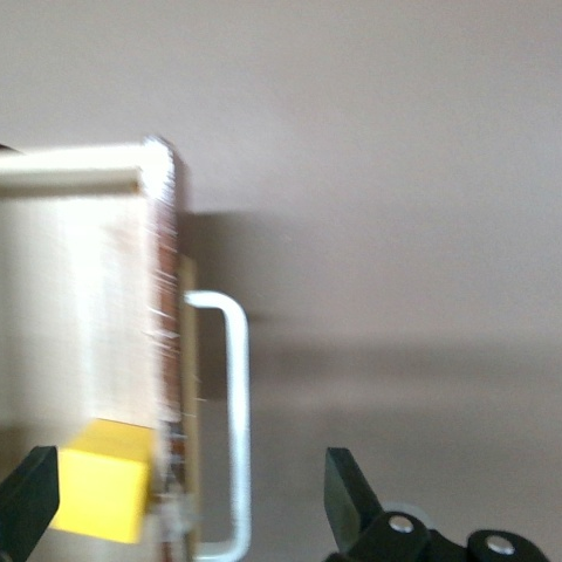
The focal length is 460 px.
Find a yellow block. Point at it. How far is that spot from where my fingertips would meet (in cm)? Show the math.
Where the fingertips would meet: at (192, 457), depth ≈ 16.4 cm
Yellow block: at (104, 465), depth ≈ 24.7 cm
Forward = object depth - fingertip depth = 24.7 - 16.4 = 8.3 cm
Right of the fingertips ≈ -5.3 cm
Down from the fingertips ≈ 3.6 cm
Straight-line distance = sqrt(forward^2 + right^2 + down^2) = sqrt(8.3^2 + (-5.3)^2 + 3.6^2) = 10.5 cm
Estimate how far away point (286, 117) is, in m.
0.39
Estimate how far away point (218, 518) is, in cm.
43.3
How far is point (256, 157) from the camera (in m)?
0.40
